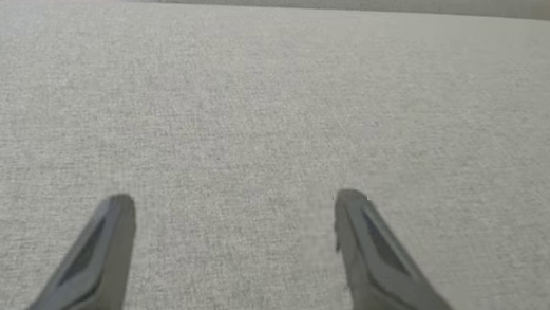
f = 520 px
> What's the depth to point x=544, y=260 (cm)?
around 21.6 cm
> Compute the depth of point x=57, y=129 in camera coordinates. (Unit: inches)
around 9.0 in
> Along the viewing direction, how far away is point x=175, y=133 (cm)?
around 23.8 cm
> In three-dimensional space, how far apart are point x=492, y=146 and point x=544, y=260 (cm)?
around 7.3 cm
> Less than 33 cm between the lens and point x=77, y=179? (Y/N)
Y
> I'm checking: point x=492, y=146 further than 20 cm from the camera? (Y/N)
Y
